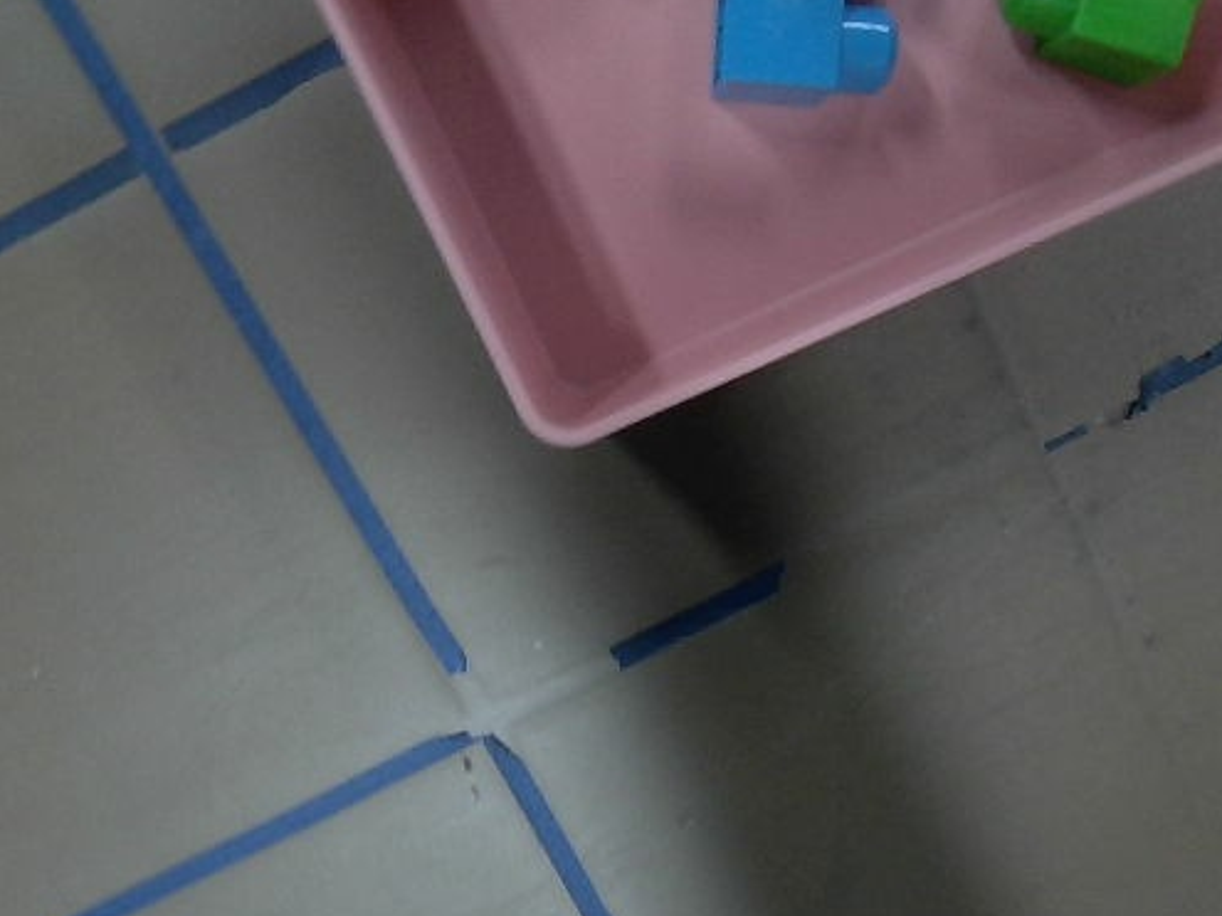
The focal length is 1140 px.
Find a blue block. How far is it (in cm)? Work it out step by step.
Position in the image: (796, 43)
Edge pixels: (717, 41), (897, 41)
Size in the image = 897 − 717 = 180 px
Real size ≈ 5.9 cm
Depth = focal length × real size / size in the image = 1140 × 5.9 / 180 = 37.4 cm
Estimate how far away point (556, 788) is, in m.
0.451
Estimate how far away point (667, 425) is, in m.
0.425
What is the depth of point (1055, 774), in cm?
45.9
